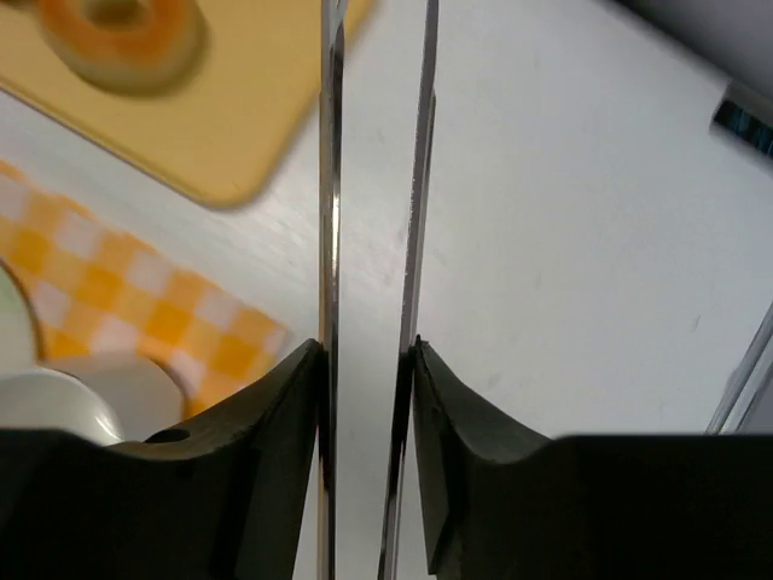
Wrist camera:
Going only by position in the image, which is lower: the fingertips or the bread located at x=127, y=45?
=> In the image, the fingertips appear lower than the bread located at x=127, y=45.
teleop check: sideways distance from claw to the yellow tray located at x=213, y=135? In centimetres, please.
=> 11.7 centimetres left, more or less.
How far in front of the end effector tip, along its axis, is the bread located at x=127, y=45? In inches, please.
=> That'd be 8.8 inches.
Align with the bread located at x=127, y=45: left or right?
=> I'd say left.
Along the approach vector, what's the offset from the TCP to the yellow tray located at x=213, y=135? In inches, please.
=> I'd say 8.4 inches.
